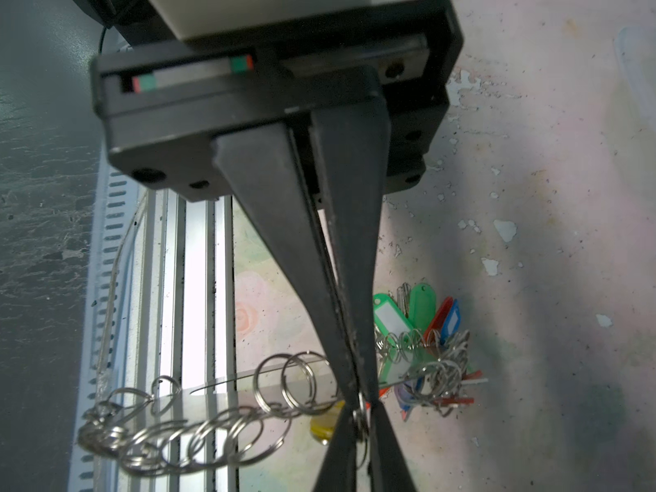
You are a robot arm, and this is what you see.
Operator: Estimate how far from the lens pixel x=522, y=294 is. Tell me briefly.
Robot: 213 millimetres, roughly.
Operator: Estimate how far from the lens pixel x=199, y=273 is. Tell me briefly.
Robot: 269 millimetres, roughly.
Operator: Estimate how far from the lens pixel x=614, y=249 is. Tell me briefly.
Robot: 209 millimetres, roughly.
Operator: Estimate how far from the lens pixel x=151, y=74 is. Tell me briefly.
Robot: 81 millimetres, roughly.
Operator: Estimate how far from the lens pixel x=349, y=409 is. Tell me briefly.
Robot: 87 millimetres, roughly.
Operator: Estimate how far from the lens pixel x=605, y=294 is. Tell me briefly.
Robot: 201 millimetres, roughly.
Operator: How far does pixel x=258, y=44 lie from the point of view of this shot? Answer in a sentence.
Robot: The depth is 77 millimetres.
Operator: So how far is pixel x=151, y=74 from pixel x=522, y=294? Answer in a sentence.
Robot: They're about 259 millimetres apart.
